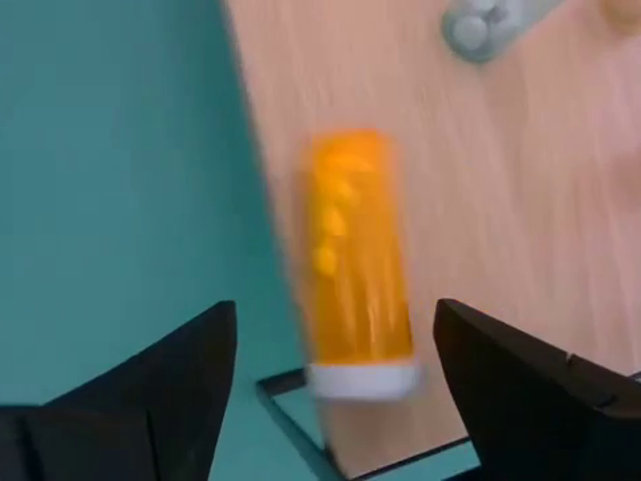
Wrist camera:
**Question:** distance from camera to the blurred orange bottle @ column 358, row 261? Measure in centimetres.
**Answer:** 10.7 cm

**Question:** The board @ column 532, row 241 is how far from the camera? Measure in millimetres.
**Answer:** 136 mm

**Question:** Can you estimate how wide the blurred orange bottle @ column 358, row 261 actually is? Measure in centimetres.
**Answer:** 2.6 cm

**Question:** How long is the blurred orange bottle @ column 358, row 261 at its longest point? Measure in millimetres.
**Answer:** 71 mm

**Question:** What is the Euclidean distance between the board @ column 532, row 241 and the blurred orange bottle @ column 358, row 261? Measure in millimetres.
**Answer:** 66 mm

